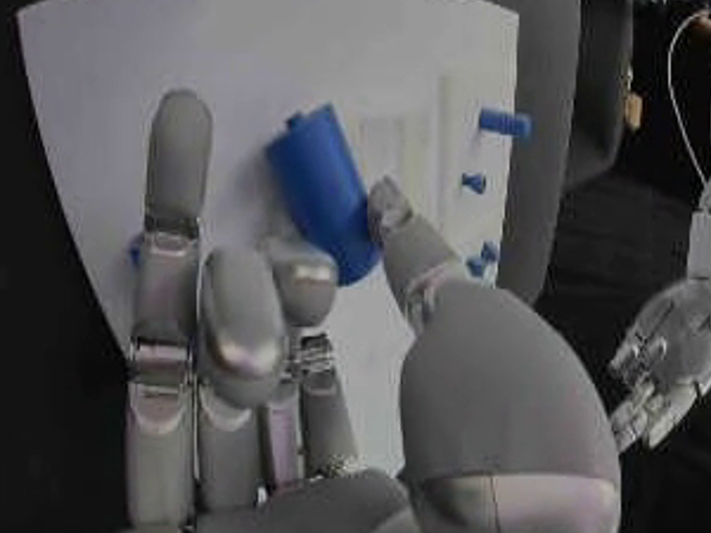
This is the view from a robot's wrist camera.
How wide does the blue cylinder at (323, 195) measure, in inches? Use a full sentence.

Width-wise, the blue cylinder at (323, 195) comes in at 1.3 inches.

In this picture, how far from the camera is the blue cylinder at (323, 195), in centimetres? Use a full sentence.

The blue cylinder at (323, 195) lies at roughly 12.3 centimetres from the camera.

